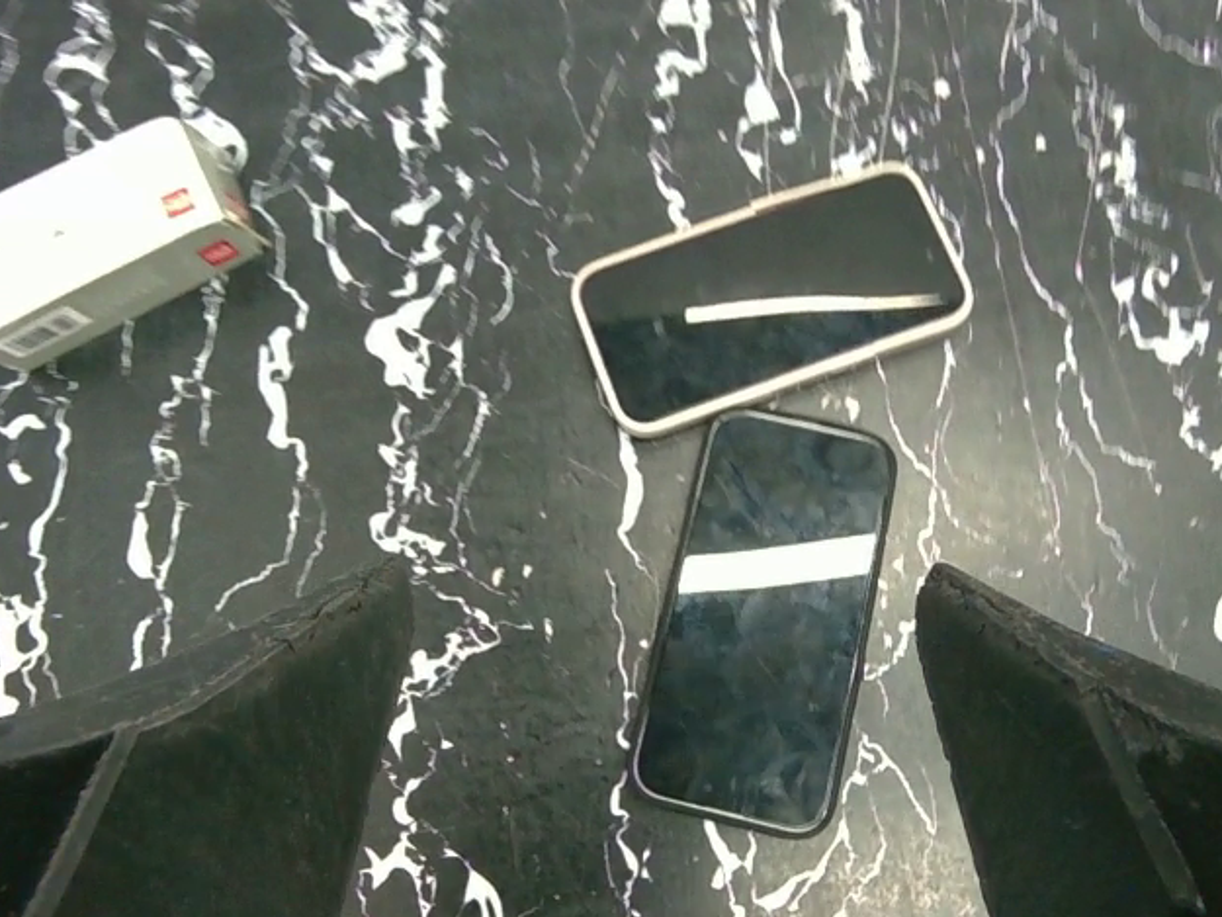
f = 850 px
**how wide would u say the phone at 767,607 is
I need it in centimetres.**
7.4 cm

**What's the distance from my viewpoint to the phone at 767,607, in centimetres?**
31.0 cm

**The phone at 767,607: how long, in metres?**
0.149 m

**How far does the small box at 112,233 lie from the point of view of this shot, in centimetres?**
32.8 cm

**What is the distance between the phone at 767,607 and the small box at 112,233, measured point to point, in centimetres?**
29.2 cm

